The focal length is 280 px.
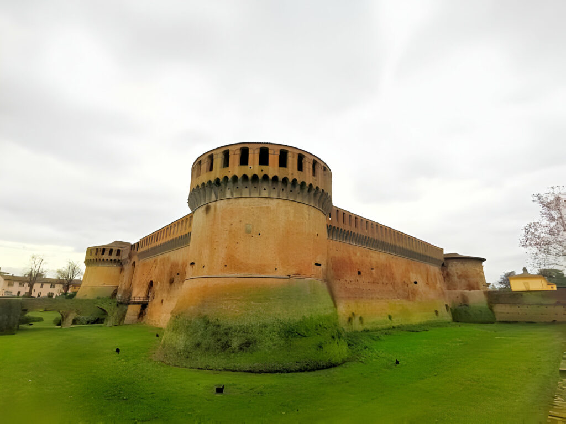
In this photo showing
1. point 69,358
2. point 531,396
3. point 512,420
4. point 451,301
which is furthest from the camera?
point 451,301

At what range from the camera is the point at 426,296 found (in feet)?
92.9

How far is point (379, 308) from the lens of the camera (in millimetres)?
22047

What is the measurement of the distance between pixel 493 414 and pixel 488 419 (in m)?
0.44

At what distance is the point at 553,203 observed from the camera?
17.5 m

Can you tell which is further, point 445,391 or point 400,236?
point 400,236

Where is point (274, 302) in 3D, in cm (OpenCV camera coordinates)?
(-33, 348, 1095)

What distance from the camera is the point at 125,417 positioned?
19.4 feet

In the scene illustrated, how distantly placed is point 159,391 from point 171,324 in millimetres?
4683

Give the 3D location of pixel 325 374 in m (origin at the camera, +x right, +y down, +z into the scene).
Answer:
(1.38, 5.23, 9.14)

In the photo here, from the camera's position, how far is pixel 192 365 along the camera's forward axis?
9734mm

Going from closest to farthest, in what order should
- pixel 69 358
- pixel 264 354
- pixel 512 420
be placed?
1. pixel 512 420
2. pixel 264 354
3. pixel 69 358

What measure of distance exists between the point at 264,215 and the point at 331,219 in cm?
890

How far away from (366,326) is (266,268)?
12.3 m

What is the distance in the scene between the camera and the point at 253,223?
12.2 m

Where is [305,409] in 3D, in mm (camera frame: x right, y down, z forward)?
(519, 4469, 6434)

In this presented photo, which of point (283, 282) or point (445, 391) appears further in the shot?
point (283, 282)

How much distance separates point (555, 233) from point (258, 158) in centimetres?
1850

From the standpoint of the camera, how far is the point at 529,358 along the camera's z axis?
1105cm

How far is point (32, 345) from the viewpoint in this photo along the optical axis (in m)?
14.2

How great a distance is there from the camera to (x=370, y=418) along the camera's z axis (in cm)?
589

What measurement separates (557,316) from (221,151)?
31131 mm

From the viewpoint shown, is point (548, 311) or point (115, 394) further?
point (548, 311)
